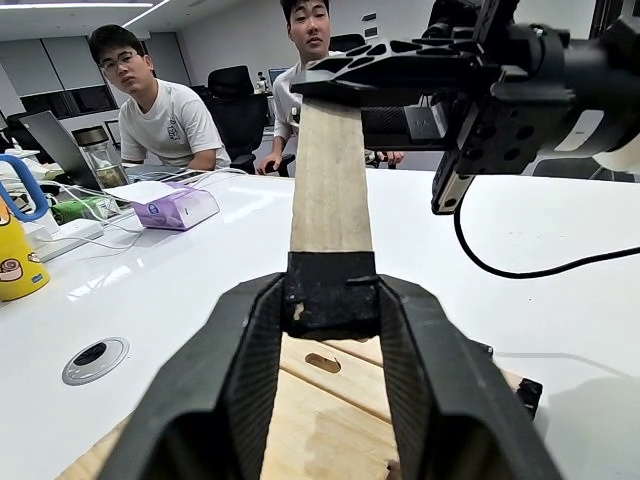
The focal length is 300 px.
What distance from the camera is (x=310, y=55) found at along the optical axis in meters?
1.103

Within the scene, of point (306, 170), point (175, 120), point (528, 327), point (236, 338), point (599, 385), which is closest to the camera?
point (236, 338)

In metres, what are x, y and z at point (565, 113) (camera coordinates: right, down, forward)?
(0.110, -0.069, 0.139)

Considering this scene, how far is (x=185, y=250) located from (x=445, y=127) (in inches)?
17.37

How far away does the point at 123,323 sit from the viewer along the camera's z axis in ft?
1.130

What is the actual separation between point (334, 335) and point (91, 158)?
849 mm

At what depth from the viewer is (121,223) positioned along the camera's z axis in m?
0.649

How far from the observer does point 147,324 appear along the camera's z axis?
336 millimetres

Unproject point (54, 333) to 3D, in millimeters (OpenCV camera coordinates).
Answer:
(-313, 82, 348)

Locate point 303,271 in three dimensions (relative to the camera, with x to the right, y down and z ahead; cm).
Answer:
(-0.8, 0.3, 9.7)

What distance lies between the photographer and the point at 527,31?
139 millimetres

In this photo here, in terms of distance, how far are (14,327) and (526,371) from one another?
0.553m

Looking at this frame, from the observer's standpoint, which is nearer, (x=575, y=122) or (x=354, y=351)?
(x=575, y=122)

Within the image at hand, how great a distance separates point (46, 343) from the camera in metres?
0.333

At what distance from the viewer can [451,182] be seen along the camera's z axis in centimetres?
17.1

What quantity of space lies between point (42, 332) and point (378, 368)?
0.393 metres

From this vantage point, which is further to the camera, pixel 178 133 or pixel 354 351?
pixel 178 133

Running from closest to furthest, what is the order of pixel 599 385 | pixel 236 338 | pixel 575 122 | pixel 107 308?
pixel 236 338
pixel 575 122
pixel 599 385
pixel 107 308

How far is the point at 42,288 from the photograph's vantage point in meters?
0.454

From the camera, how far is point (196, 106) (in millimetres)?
1344

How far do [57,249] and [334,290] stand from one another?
0.672 meters

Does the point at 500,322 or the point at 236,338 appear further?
the point at 500,322

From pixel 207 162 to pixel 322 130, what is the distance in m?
1.433
